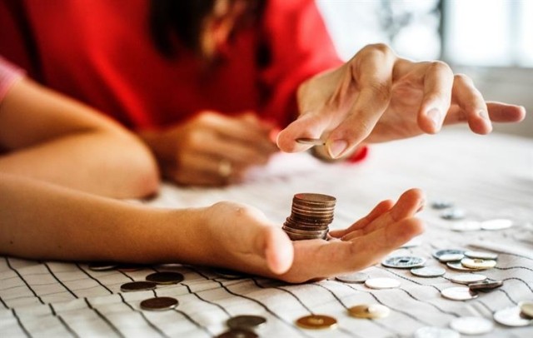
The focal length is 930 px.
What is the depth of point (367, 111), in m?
0.561
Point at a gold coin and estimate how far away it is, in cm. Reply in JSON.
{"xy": [369, 311], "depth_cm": 50.2}
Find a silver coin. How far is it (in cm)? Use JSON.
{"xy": [471, 325], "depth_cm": 48.3}
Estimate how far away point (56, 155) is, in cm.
74.9
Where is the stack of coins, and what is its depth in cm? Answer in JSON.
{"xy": [310, 216], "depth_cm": 56.0}
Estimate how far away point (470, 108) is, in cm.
56.0
